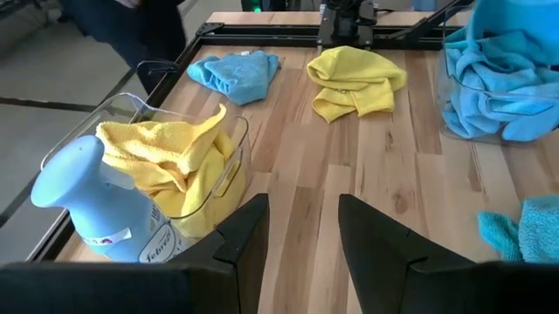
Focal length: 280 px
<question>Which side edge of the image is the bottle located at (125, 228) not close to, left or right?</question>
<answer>Right</answer>
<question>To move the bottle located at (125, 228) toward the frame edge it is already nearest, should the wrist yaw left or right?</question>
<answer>Right</answer>
